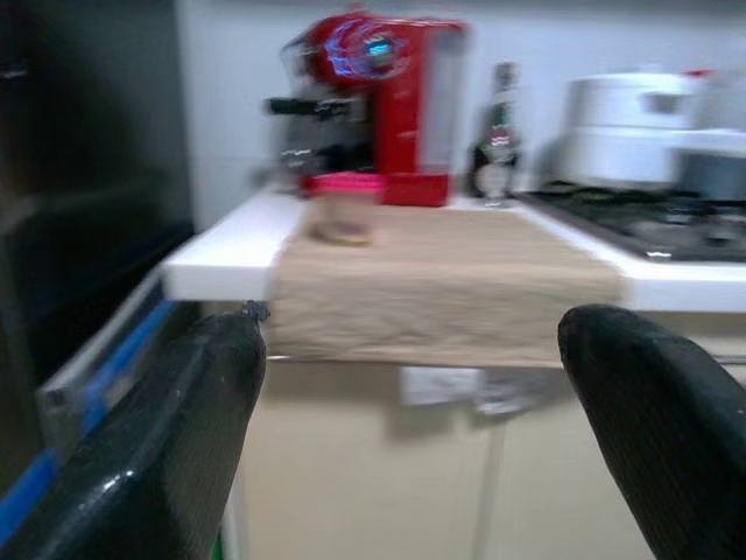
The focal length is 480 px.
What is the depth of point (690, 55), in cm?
89.1
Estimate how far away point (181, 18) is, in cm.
81.1
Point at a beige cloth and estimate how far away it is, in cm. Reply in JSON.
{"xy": [443, 273], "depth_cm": 42.3}
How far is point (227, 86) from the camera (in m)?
0.851
